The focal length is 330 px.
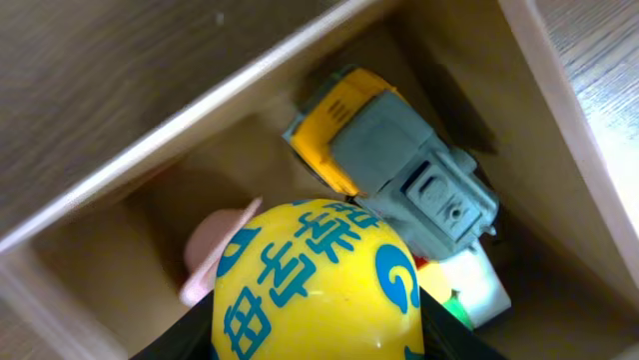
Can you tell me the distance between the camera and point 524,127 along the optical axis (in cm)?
13.1

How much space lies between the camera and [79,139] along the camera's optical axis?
0.631 feet

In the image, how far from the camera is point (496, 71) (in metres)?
0.125

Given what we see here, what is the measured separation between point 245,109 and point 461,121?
0.125 m

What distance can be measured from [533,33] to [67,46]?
230mm

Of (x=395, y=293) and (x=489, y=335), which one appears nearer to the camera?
(x=395, y=293)

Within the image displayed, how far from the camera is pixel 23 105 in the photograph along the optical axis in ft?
0.612

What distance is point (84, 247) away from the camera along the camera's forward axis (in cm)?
13.8

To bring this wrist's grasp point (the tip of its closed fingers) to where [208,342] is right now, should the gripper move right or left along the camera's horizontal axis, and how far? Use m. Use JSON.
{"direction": "left", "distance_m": 0.022}

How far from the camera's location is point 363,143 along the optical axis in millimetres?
139

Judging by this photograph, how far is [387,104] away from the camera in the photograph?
0.455ft

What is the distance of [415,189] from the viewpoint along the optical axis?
0.137 metres

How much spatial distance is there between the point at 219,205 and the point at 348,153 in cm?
10.4

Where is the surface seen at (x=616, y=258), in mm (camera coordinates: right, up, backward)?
(117, -31, -127)

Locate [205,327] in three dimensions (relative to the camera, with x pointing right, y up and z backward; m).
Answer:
(-0.024, -0.030, -0.067)

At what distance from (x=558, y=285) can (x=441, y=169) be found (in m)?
0.116

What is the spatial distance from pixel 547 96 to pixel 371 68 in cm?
10.8

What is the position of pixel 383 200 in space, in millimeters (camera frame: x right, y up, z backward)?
(28, -9, -143)

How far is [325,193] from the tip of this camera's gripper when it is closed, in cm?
11.7

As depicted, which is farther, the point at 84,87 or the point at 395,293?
the point at 84,87

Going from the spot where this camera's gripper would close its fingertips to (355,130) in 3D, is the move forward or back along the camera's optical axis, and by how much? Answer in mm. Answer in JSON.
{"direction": "forward", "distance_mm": 44}

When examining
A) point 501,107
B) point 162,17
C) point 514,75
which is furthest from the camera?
point 162,17

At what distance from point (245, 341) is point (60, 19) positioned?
216 millimetres

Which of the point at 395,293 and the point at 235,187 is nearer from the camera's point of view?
the point at 395,293

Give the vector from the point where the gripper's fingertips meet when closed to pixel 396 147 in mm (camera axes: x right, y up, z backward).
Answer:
(33, 48, -41)

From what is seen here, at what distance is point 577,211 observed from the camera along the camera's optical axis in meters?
0.132

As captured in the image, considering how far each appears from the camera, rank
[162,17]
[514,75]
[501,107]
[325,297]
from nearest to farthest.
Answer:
[325,297]
[514,75]
[501,107]
[162,17]
